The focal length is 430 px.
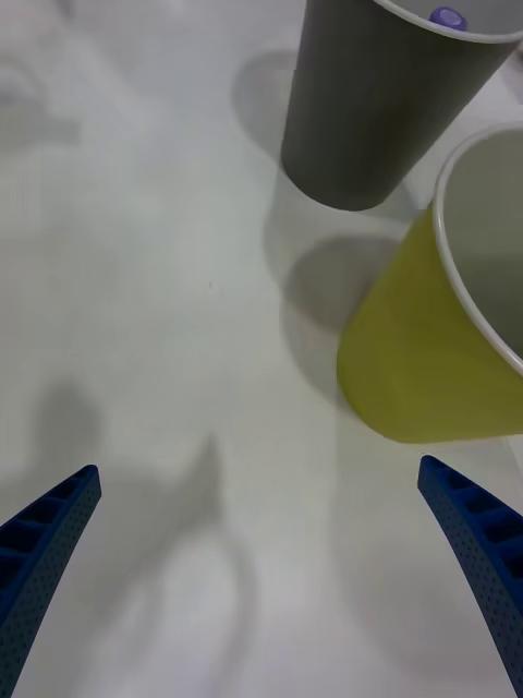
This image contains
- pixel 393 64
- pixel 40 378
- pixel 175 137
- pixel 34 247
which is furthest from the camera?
pixel 175 137

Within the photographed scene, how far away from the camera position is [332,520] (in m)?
0.393

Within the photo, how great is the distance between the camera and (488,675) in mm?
370

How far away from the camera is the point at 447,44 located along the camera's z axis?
315 mm

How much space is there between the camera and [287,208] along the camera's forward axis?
0.507 meters

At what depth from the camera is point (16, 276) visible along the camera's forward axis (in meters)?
0.411

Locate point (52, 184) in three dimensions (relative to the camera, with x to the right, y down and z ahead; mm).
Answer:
(-219, -179, 455)

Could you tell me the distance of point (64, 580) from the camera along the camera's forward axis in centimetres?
33.4

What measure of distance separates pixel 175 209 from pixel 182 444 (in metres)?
0.258

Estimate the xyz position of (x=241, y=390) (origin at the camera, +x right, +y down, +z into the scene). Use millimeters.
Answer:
(-15, 38, 419)

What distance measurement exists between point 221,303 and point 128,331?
0.098 m

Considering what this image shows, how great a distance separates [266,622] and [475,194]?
1.262ft

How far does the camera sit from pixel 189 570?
356 millimetres

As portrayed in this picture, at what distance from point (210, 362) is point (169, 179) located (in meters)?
0.225

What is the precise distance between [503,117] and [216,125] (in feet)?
1.520

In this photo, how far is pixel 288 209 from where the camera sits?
1.662ft

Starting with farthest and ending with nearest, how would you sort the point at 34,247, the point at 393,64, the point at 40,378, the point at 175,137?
the point at 175,137, the point at 34,247, the point at 40,378, the point at 393,64

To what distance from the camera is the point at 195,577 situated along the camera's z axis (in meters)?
0.355

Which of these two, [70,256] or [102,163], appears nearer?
[70,256]

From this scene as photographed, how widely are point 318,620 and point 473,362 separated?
0.863 feet

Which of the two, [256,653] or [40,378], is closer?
[256,653]

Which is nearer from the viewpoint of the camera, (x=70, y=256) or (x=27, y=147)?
(x=70, y=256)

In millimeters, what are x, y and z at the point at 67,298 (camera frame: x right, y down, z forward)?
(-185, -53, 415)
